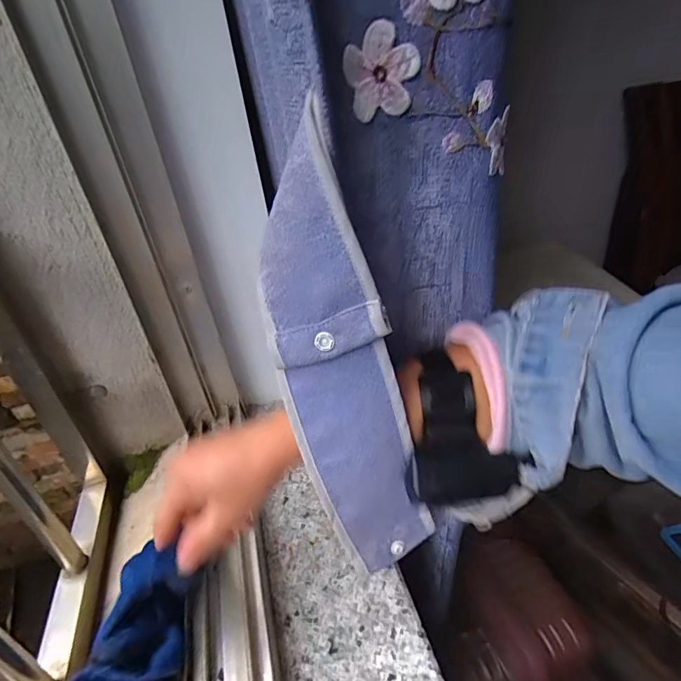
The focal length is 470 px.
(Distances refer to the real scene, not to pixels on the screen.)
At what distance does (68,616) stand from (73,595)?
2.0 centimetres

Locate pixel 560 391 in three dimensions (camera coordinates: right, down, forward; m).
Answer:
(0.134, 0.031, 0.284)

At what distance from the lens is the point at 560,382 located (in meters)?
0.286

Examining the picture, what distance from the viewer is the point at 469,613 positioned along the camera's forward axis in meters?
0.672

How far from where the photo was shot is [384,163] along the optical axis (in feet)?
0.902

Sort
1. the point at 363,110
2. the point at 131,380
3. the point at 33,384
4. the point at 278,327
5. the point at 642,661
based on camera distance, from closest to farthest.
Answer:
the point at 363,110 < the point at 278,327 < the point at 33,384 < the point at 131,380 < the point at 642,661

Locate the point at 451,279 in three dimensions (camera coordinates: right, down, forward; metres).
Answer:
(0.080, -0.044, 0.338)

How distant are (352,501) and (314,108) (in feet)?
0.811

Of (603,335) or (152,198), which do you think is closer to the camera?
(603,335)

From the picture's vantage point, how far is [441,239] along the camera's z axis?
31.6 centimetres

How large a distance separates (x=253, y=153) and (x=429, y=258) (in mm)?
225

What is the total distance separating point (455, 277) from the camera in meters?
0.336

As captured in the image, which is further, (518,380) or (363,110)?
(518,380)

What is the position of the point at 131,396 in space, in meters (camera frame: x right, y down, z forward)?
(-0.246, 0.065, 0.549)

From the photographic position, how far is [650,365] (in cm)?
25.7

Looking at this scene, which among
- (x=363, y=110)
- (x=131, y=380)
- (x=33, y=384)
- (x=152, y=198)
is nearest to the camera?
(x=363, y=110)

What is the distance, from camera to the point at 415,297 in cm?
35.0

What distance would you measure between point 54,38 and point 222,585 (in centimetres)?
45.6

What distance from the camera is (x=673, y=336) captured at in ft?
0.845

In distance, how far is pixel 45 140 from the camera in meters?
0.403

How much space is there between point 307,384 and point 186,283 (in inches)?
10.14

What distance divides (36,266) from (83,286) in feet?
0.142

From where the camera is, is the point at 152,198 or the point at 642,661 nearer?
the point at 152,198
